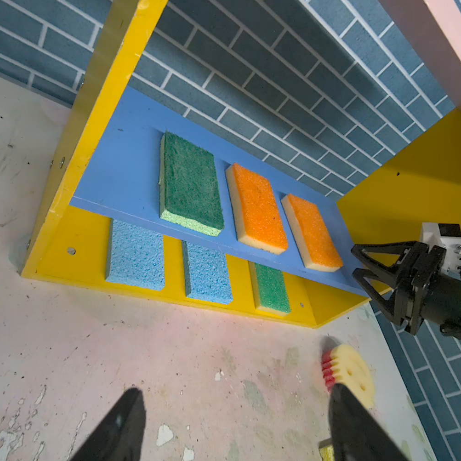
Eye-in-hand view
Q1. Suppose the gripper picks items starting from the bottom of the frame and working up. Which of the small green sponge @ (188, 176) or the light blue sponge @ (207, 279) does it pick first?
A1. the light blue sponge

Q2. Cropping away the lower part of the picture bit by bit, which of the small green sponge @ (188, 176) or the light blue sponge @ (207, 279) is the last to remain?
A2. the small green sponge

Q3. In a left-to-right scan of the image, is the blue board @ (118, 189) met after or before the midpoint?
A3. before

